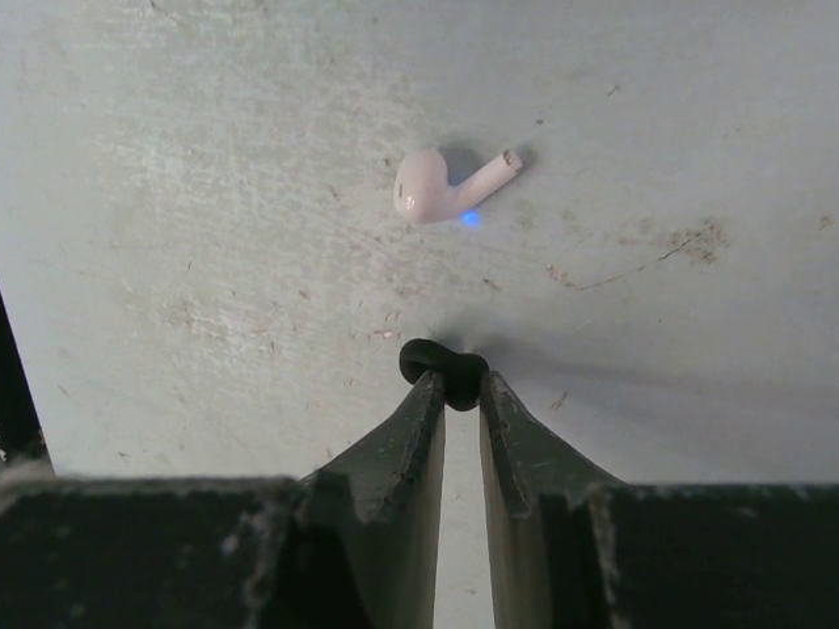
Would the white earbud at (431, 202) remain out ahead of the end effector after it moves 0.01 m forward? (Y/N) Y.
